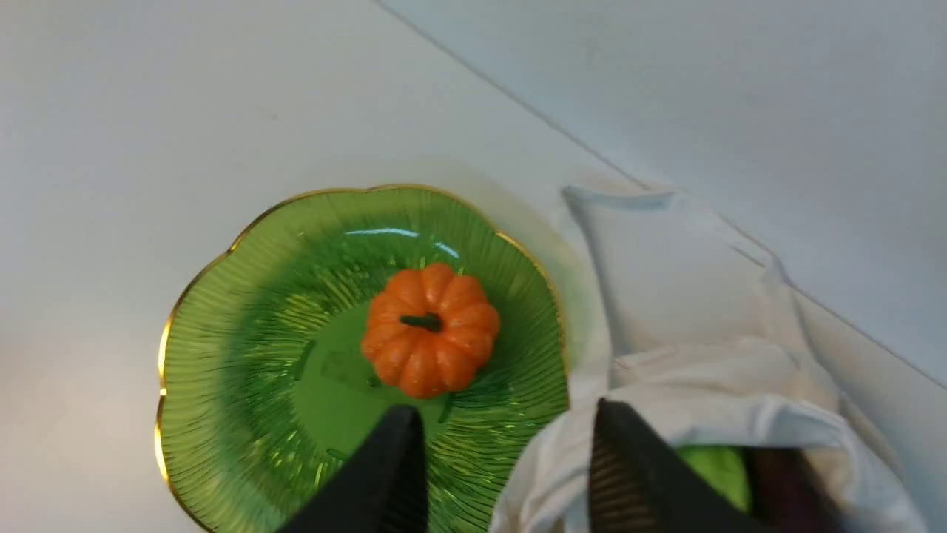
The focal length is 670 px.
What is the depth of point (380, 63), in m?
0.473
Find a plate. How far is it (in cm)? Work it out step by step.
Pixel: (274, 400)
Endpoints: (159, 360), (562, 357)
Apparent size = sqrt((562 - 159)^2 + (360 - 357)^2) = 403 px
True size: about 24.1 cm
Depth = focal length * true size / apparent size = 670 * 24.1 / 403 = 40.1 cm
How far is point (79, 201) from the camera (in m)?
0.430
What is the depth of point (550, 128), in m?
0.468
